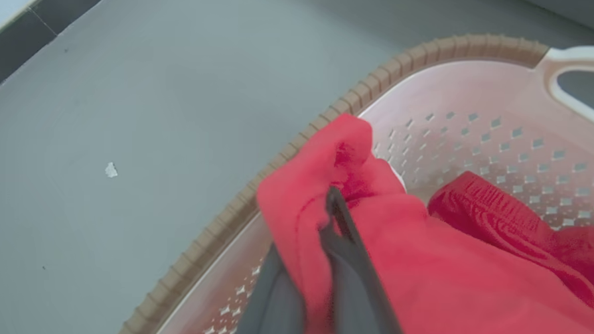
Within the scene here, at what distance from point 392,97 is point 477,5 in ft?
0.987

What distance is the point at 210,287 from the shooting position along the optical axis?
146 mm

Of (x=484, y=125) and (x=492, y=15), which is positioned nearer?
(x=484, y=125)

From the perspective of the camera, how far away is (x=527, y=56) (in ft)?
0.462

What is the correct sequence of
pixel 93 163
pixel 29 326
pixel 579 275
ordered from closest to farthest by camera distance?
1. pixel 579 275
2. pixel 29 326
3. pixel 93 163

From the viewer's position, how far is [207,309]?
15.1 cm

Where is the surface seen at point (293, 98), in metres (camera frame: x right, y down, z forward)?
(-0.004, -0.073, 0.346)

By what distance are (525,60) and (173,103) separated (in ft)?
1.094

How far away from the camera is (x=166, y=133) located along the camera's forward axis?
352mm

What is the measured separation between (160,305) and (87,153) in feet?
0.963

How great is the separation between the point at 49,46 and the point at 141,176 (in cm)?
26.2

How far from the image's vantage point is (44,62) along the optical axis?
0.424 metres

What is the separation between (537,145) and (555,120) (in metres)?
0.021

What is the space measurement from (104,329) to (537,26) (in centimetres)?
52.3

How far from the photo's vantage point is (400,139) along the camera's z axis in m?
0.197

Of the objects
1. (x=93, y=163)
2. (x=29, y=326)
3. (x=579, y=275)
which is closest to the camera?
(x=579, y=275)

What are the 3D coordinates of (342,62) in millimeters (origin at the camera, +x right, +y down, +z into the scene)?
(51, -117, 356)

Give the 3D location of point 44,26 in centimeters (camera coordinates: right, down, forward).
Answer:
(-32.5, -18.0, 41.8)

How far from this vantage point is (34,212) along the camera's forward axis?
0.339m

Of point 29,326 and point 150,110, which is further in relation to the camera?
point 150,110

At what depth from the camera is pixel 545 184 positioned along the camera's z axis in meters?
0.183

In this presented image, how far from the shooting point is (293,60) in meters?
0.366

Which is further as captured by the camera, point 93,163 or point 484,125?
point 93,163
